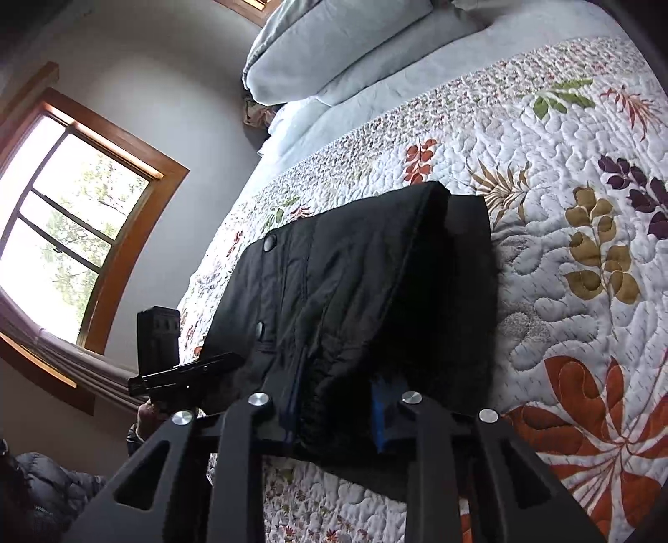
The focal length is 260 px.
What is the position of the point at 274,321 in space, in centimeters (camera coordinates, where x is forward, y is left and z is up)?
(22.0, 5.2, -3.5)

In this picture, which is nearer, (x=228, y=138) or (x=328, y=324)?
(x=328, y=324)

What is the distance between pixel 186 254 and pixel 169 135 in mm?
935

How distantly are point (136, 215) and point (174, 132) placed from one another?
699 mm

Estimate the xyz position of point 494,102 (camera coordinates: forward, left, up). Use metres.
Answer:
(0.233, -0.223, 0.247)

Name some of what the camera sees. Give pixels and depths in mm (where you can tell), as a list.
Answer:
- pants (375, 272): 148 mm
- wood-framed window (70, 217)

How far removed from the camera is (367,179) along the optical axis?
0.398 meters

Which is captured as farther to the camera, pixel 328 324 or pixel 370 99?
pixel 370 99

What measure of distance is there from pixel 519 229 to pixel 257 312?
25.0cm

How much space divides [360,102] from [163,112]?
1.720 meters

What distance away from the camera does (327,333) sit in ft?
0.498

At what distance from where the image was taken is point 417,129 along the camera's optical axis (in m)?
0.357

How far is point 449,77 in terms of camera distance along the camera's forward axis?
0.347 meters

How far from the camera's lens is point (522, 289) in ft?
0.465

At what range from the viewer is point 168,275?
4.542ft

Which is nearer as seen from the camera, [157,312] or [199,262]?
[157,312]

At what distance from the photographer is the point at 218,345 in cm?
28.7

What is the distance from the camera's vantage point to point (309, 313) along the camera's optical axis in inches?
6.77
